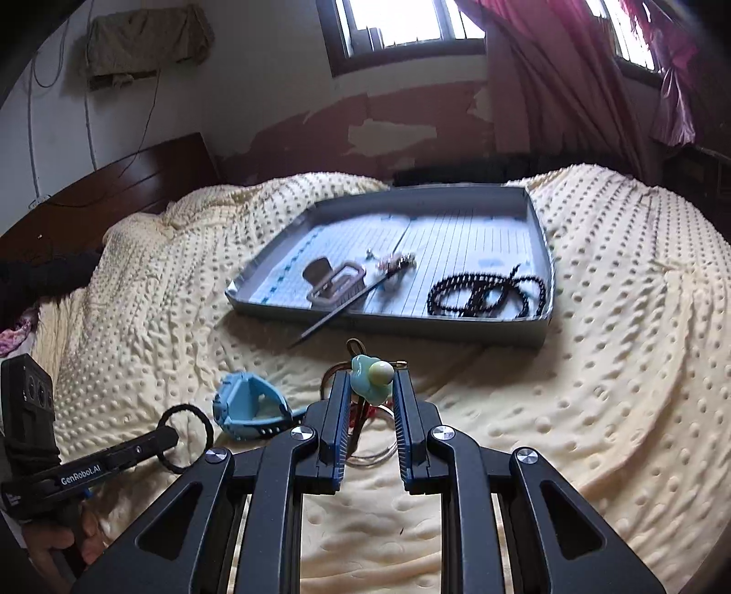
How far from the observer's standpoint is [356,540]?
107 mm

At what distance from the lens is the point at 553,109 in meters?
0.64

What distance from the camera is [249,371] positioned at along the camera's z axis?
25.1 centimetres

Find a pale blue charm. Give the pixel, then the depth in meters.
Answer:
(371, 382), 0.124 meters

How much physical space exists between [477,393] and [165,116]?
5.786 feet

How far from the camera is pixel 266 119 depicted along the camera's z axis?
1102 mm

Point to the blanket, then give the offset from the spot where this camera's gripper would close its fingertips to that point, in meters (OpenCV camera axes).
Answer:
(594, 366), offset (0.162, 0.005, 0.020)

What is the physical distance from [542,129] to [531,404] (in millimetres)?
1044

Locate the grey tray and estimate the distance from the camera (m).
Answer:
(544, 256), 0.224 m

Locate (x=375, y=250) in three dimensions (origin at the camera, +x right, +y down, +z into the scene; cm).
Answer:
(1.0, -7.2, 34.5)

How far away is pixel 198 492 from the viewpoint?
5.0 cm

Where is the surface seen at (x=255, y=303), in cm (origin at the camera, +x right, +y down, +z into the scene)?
(-11.8, -0.5, 28.2)

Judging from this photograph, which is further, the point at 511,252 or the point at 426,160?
the point at 426,160

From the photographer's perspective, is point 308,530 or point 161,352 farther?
point 161,352

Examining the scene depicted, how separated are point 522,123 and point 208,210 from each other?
41.45 inches

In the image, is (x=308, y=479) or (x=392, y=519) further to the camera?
(x=392, y=519)

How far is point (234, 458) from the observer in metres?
0.07

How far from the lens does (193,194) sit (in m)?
0.85

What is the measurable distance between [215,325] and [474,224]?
1.147ft

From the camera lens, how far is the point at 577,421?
4.91 inches

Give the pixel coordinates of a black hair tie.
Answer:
[185,439]
